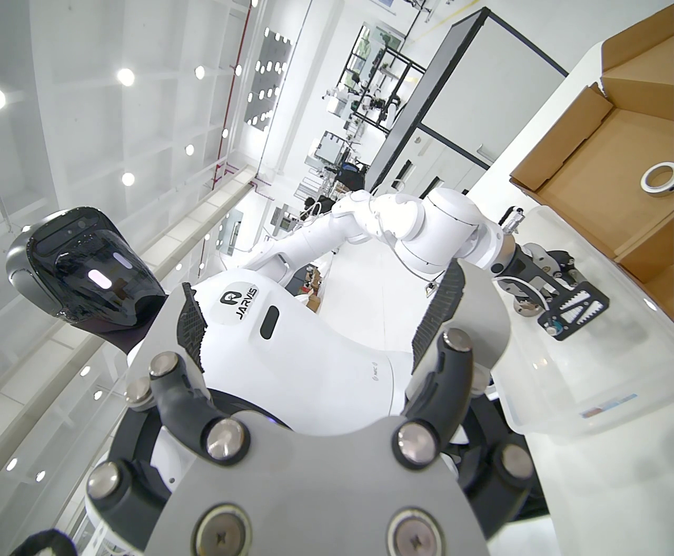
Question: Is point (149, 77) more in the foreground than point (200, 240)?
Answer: yes

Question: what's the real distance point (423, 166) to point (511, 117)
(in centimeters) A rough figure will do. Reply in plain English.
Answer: About 33 centimeters apart.

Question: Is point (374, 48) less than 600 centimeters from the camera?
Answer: yes

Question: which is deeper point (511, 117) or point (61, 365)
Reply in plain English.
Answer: It would be point (61, 365).

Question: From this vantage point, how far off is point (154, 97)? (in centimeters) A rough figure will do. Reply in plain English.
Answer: It's about 380 centimeters away.

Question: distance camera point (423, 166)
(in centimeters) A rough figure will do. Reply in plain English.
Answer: Roughly 94 centimeters.

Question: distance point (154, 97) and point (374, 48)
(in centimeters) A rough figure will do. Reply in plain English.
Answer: About 373 centimeters apart.

